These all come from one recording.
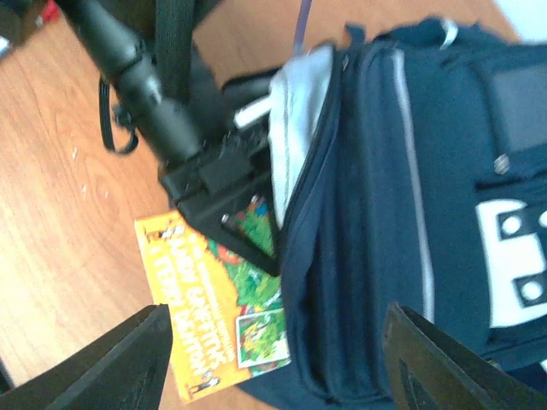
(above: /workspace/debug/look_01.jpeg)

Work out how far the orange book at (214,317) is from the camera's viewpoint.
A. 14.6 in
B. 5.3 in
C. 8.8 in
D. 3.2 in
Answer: C. 8.8 in
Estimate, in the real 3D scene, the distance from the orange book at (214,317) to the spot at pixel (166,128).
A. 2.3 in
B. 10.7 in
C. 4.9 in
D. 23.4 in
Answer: C. 4.9 in
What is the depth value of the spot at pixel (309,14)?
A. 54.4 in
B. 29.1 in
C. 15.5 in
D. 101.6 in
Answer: C. 15.5 in
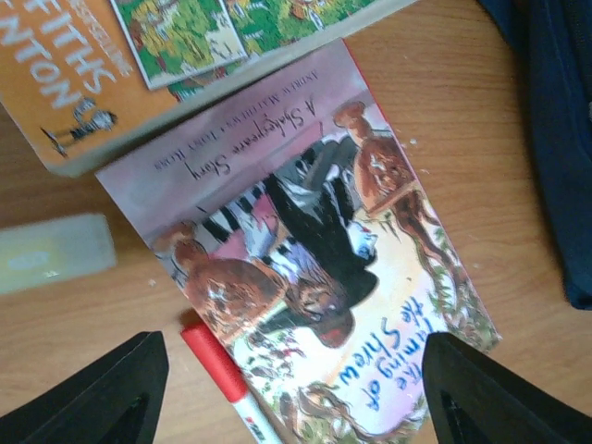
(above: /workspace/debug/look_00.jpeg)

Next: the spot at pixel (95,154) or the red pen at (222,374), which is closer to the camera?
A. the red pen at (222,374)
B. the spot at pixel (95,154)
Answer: B. the spot at pixel (95,154)
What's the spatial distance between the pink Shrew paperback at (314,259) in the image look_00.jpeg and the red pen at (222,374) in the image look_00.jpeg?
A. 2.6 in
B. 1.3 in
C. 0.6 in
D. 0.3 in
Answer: A. 2.6 in
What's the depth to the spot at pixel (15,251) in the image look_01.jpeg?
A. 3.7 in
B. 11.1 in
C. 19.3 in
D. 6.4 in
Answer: B. 11.1 in
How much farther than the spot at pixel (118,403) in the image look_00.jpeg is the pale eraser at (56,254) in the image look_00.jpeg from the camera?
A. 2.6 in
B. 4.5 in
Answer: A. 2.6 in
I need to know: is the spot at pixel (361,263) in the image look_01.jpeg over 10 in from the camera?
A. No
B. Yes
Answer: A. No
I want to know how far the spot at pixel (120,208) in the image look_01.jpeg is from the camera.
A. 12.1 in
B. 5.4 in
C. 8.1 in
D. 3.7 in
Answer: A. 12.1 in
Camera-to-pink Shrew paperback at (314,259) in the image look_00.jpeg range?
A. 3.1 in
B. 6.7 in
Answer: B. 6.7 in
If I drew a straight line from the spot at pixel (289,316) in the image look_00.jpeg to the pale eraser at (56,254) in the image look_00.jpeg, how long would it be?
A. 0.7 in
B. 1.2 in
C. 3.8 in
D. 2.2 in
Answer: C. 3.8 in
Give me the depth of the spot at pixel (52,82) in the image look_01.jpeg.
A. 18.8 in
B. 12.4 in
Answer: B. 12.4 in
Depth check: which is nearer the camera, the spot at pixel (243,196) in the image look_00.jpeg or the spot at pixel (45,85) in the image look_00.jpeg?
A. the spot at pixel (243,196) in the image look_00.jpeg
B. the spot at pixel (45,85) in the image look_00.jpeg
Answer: B. the spot at pixel (45,85) in the image look_00.jpeg
